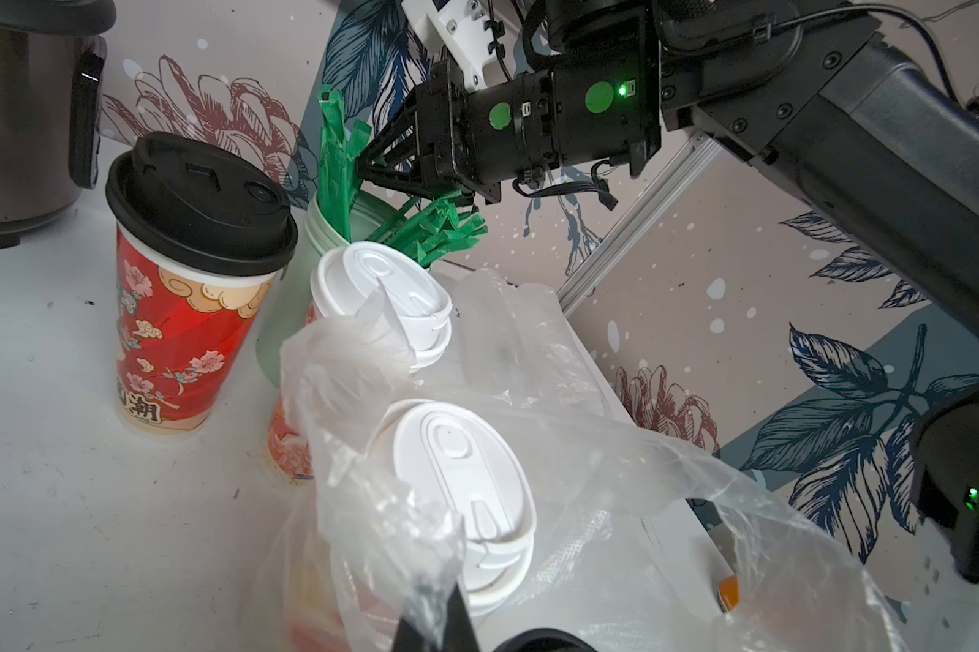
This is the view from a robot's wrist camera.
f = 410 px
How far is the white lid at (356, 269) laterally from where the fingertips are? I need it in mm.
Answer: 40 mm left
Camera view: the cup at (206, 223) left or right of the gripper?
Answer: Left
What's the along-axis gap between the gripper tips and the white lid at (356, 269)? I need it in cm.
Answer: 16.2 cm
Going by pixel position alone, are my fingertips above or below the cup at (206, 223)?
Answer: Below
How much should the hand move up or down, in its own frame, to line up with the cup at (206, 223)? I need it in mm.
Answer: 55 mm up
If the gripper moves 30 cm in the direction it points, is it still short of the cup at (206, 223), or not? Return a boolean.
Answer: False
